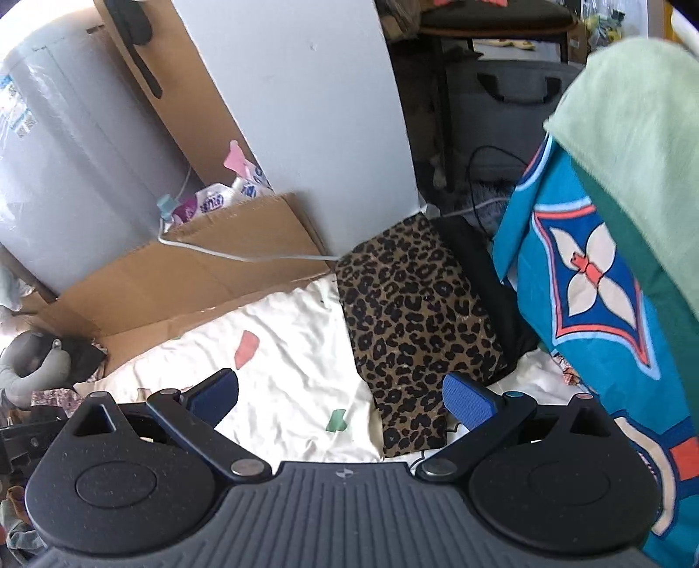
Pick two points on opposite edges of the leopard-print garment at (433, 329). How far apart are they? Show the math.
Real span ≈ 20.5 cm
Edges: (354, 355), (485, 312)
Apparent span = √((485 - 354)² + (355 - 312)²) = 138 px
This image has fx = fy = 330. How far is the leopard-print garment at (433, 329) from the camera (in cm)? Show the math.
Depth = focal length · real span / apparent span = 330 · 20.5 / 138 = 49.0 cm
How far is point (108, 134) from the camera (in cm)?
48.3
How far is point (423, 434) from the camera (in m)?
0.410
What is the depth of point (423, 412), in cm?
42.4
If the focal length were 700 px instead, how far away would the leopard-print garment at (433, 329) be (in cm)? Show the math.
Depth = focal length · real span / apparent span = 700 · 20.5 / 138 = 104.0 cm
